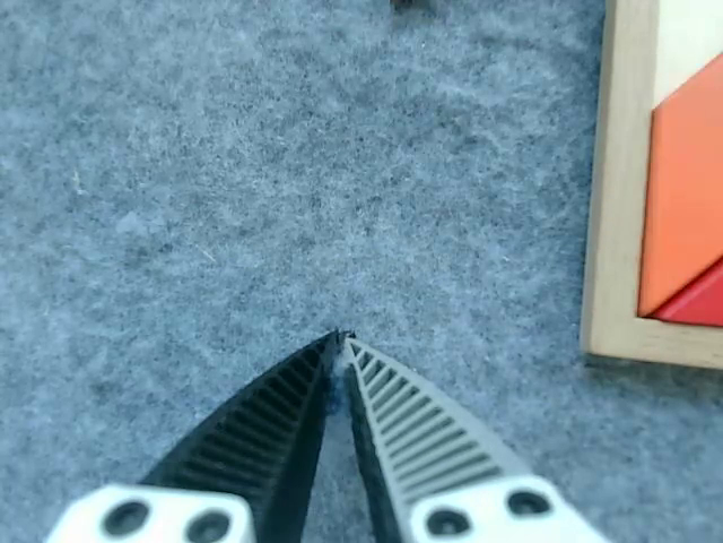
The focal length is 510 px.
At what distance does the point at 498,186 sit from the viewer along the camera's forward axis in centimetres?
13.0

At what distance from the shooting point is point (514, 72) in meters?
0.131

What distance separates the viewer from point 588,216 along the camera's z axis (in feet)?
0.418

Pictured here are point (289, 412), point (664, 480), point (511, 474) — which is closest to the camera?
point (511, 474)

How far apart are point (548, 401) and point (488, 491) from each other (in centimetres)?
5.7

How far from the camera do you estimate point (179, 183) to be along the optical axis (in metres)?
0.136

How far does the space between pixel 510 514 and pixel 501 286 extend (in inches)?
2.58

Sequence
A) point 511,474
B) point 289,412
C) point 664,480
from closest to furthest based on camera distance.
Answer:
point 511,474 < point 289,412 < point 664,480

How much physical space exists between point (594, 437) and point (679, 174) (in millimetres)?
64

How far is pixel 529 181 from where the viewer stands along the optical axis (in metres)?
0.129

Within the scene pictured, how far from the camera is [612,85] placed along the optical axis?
0.120 meters

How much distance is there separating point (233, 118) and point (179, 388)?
0.238 feet

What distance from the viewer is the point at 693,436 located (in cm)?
12.2

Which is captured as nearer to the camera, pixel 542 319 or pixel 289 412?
pixel 289 412

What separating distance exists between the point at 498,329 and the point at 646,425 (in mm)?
41

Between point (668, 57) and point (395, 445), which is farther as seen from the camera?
point (668, 57)

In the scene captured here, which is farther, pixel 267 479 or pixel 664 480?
pixel 664 480

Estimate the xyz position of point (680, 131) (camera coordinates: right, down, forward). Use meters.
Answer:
(0.073, -0.032, 0.117)

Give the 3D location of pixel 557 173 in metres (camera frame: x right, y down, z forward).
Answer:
(0.049, -0.024, 0.129)

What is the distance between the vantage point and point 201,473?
84 mm

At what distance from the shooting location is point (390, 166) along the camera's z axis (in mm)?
132

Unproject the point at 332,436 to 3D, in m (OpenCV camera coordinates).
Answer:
(-0.007, 0.041, 0.127)

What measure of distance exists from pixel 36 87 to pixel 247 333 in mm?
91
